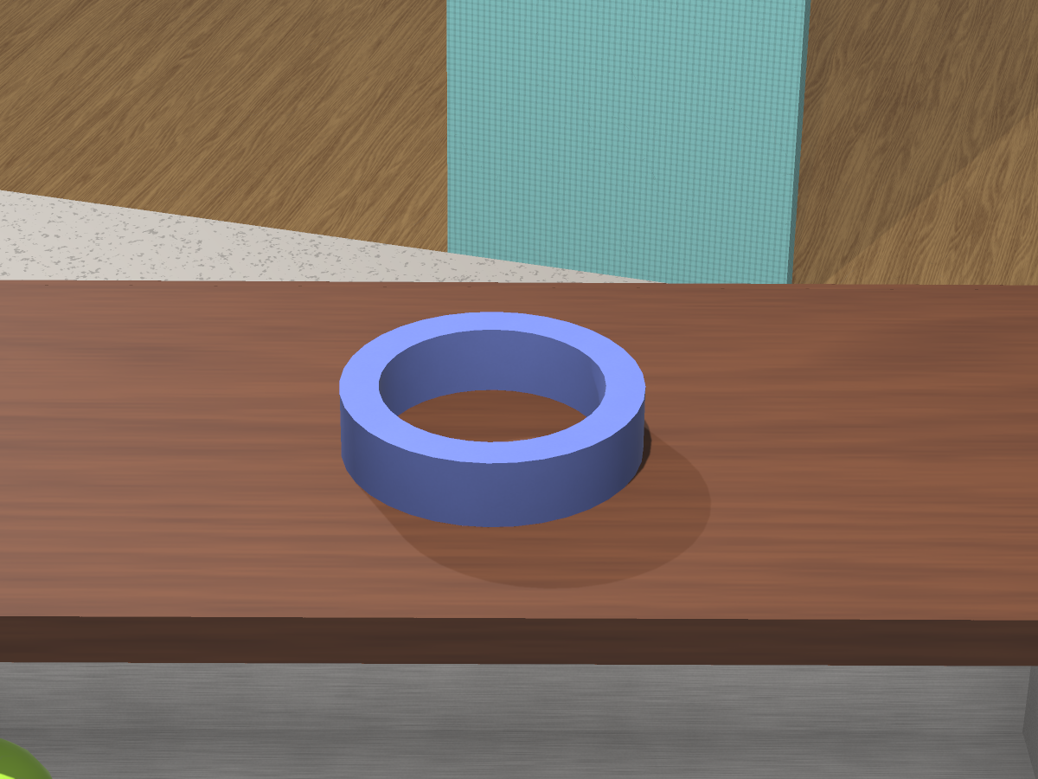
| estimated depth of the surface at 69,634 (centimetres) | 81 |
| direct distance the surface at 254,708–the surface at 496,61 (centimetres) | 260 |
| the surface at 322,600 z-depth (centimetres) | 82 |
| the surface at 487,136 range from camera (centimetres) | 354 |
| measured depth of the surface at 960,145 (centimetres) | 403 |
| farthest of the surface at 254,708 and the surface at 496,61 | surface at 496,61 |
| depth to the surface at 629,428 (centimetres) | 87 |
